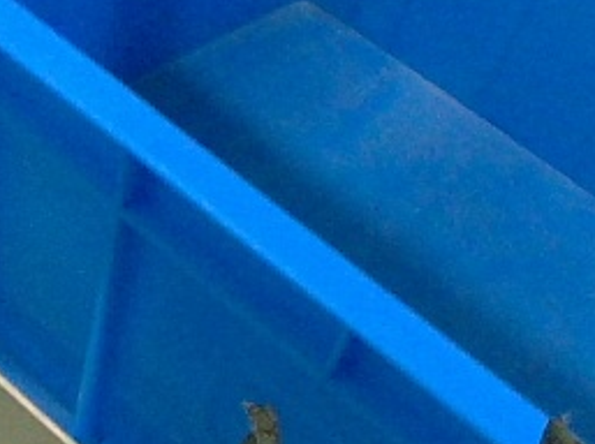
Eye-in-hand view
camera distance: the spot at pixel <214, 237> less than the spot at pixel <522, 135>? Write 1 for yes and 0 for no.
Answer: 1
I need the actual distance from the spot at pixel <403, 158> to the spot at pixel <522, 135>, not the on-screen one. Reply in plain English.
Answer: Somewhere around 76 millimetres.
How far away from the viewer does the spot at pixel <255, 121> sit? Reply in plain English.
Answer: Somewhere near 488 millimetres.
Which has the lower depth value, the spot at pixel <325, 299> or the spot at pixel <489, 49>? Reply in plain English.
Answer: Closer: the spot at pixel <325, 299>
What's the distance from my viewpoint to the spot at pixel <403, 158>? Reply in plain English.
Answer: 500 millimetres.
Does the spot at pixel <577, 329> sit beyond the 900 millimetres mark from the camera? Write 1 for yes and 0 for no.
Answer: 0
